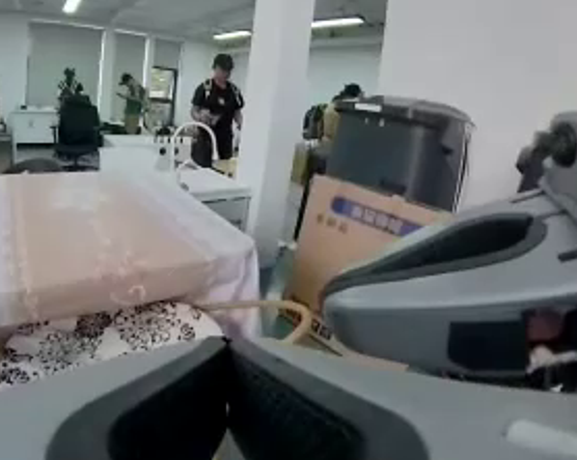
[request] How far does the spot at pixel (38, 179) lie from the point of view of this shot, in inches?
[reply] The spot at pixel (38, 179) sits 28.7 in from the camera.
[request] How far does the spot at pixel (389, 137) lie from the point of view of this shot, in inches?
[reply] The spot at pixel (389, 137) sits 50.4 in from the camera.
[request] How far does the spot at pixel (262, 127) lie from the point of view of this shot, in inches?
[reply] The spot at pixel (262, 127) sits 61.5 in from the camera.
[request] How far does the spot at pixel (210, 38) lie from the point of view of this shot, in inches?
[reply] The spot at pixel (210, 38) sits 182.6 in from the camera.
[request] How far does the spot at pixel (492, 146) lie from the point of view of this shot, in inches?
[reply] The spot at pixel (492, 146) sits 64.6 in from the camera.
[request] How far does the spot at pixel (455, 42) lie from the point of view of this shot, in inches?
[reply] The spot at pixel (455, 42) sits 64.0 in from the camera.
